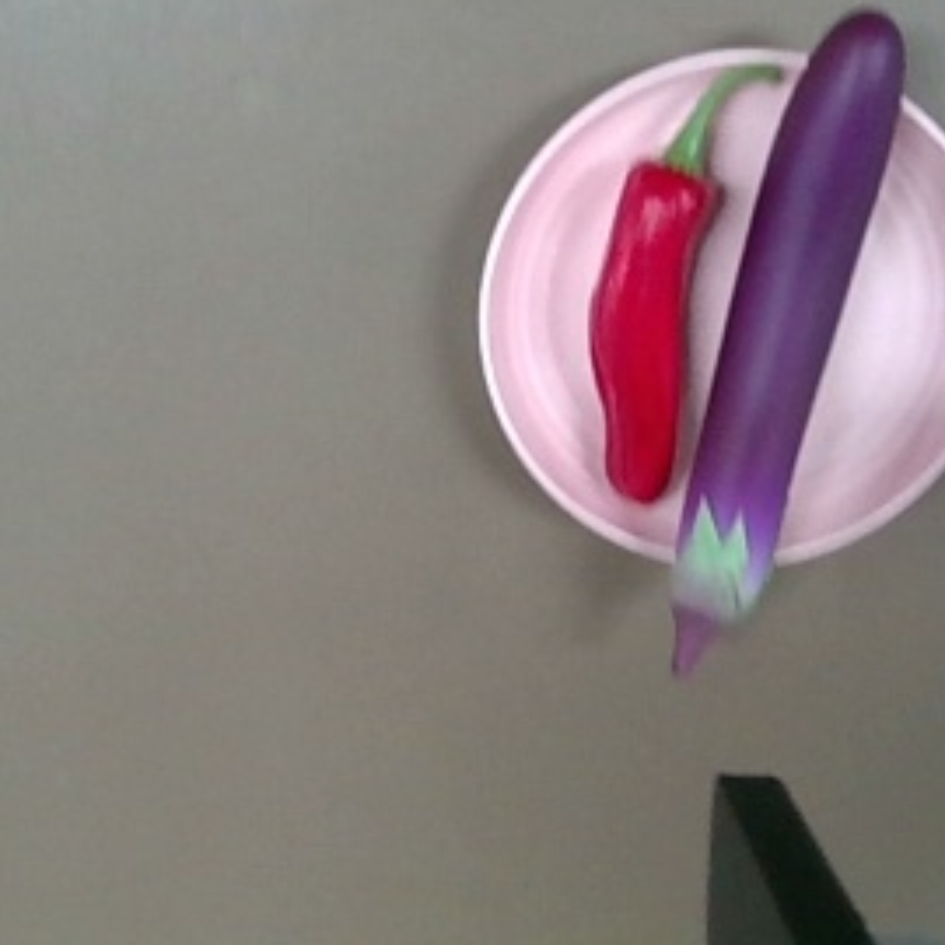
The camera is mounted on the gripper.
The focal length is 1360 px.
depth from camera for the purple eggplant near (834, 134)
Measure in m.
Seen from the camera, the purple eggplant near (834, 134) lies at a depth of 0.465 m.
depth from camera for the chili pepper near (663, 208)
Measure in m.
Seen from the camera, the chili pepper near (663, 208) lies at a depth of 0.491 m.
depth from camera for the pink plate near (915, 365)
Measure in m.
Seen from the camera, the pink plate near (915, 365) lies at a depth of 0.527 m.
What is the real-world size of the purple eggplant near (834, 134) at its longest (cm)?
Judging from the image, the purple eggplant near (834, 134) is about 25.3 cm long.
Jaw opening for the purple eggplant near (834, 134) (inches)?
The real-world width of the purple eggplant near (834, 134) is close to 1.4 in.
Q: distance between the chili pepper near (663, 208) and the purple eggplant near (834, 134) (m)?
From the chili pepper near (663, 208) to the purple eggplant near (834, 134) it is 0.064 m.
